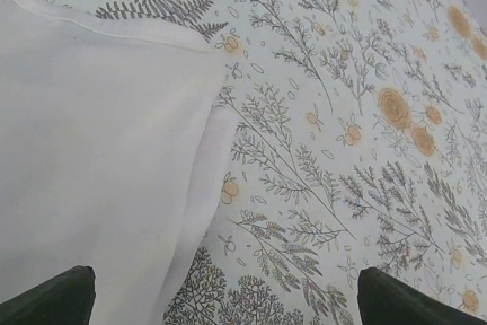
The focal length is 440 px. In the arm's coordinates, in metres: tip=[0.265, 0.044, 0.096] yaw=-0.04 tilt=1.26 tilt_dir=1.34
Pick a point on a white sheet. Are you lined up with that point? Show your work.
White sheet: at (18, 150)
Where the gripper would land if lowered vertically: (151, 304)
Offset right in the image ≈ -0.067 m
Offset up in the image ≈ 0.061 m
Image right, in the arm's axes = (cos(yaw), sin(yaw)) = (cos(-0.04), sin(-0.04)) = (0.999, -0.040)
Image up, in the arm's axes = (-sin(yaw), cos(yaw)) = (0.040, 0.999)
Move = offset right × image right + offset up × image up = -0.067 × (0.999, -0.040) + 0.061 × (0.040, 0.999) = (-0.064, 0.064) m
Target = tip + move = (0.265, 0.044) + (-0.064, 0.064) = (0.201, 0.108) m
Length of the move = √((-0.064)² + 0.064²) = 0.091 m
Lined up (within 0.02 m)? 0.091 ≥ 0.02, so no
